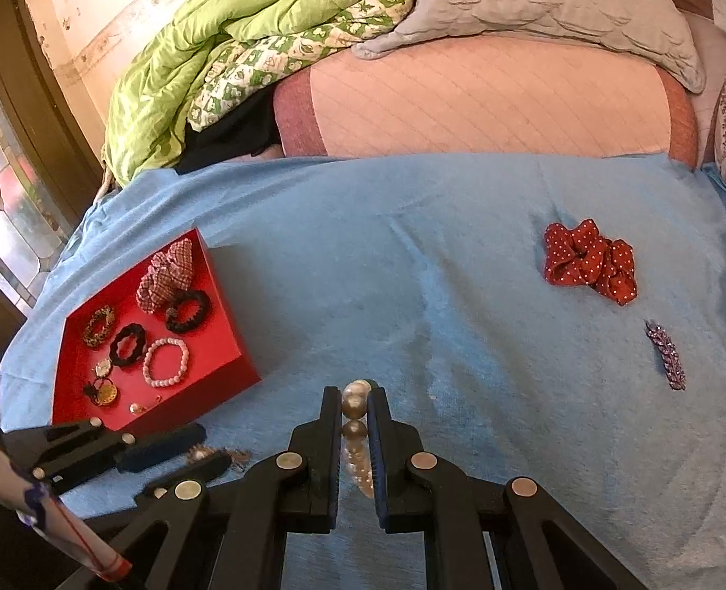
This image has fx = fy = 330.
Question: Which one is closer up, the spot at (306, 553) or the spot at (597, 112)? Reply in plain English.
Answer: The spot at (306, 553) is nearer.

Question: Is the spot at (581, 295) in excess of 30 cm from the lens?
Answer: no

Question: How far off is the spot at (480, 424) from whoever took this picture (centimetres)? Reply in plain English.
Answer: 18.5 cm.

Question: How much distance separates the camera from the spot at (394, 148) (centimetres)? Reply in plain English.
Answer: Around 49.2 cm.

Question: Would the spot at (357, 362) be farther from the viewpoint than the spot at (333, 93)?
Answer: no

